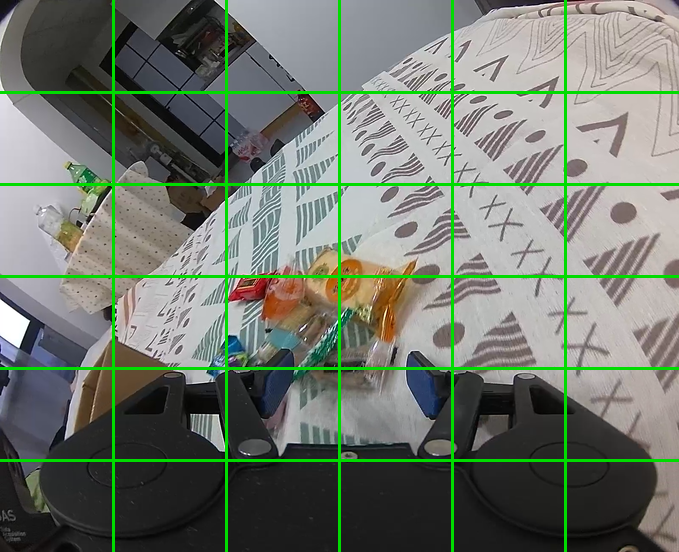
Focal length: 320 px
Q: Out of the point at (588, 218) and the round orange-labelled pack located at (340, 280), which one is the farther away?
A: the round orange-labelled pack located at (340, 280)
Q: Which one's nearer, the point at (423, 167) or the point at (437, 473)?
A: the point at (437, 473)
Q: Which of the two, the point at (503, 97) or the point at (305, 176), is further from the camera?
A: the point at (305, 176)
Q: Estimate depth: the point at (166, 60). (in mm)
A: about 2091 mm
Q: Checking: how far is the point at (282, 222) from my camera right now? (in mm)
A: about 356 mm
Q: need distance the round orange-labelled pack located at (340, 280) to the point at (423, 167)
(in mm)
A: about 120 mm
